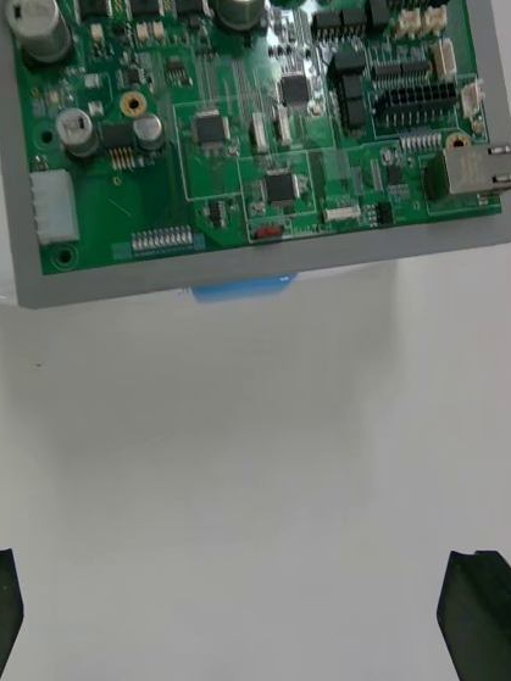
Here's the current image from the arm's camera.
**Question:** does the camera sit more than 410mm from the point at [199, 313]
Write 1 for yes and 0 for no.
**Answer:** 0

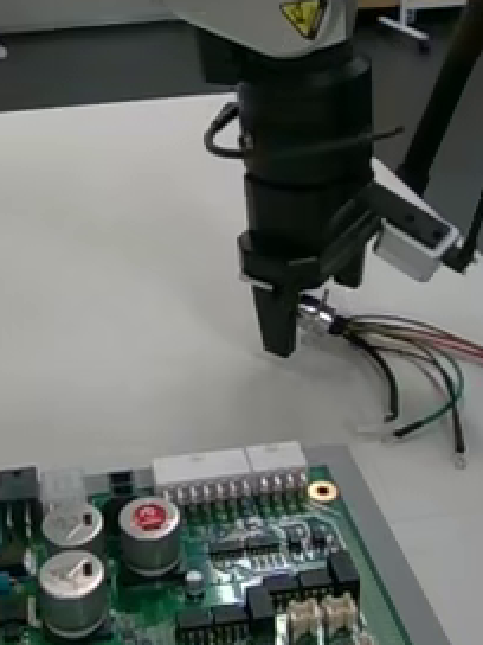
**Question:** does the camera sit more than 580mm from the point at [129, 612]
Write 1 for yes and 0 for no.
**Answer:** 0

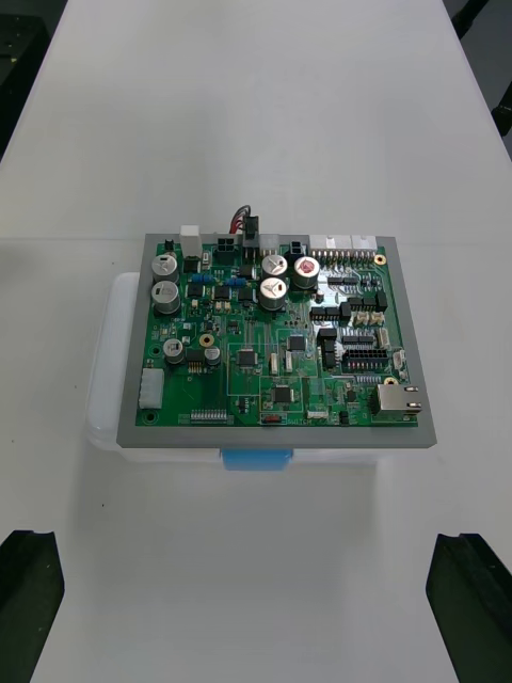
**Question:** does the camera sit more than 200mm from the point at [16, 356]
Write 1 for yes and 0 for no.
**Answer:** 1

